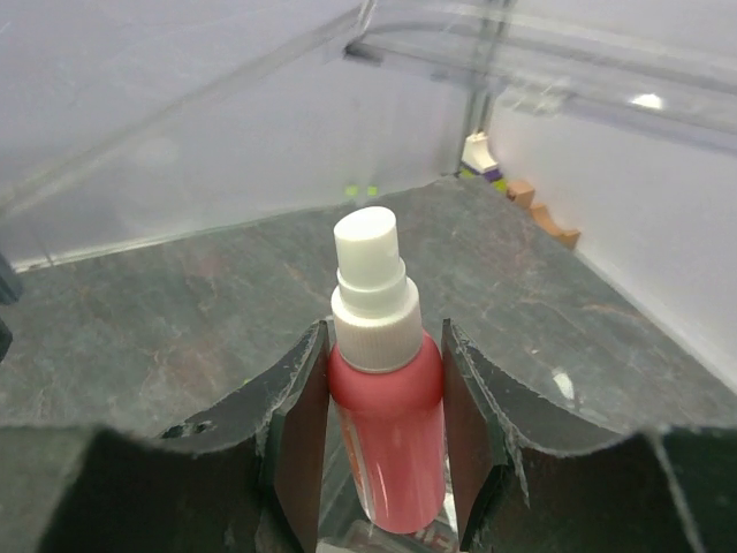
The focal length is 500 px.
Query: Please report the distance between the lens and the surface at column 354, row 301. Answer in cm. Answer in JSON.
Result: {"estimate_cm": 11.6}
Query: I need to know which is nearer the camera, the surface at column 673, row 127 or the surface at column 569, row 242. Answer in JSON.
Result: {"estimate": "surface at column 673, row 127"}
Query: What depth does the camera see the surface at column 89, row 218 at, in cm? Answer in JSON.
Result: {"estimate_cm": 61.3}
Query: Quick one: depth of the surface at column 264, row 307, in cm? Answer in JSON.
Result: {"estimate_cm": 51.0}
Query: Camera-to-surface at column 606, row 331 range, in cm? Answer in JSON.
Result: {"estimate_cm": 51.0}
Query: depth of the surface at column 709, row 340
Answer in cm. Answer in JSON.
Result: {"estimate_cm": 49.9}
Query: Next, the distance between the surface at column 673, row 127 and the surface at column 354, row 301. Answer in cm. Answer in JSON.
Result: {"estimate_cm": 51.3}
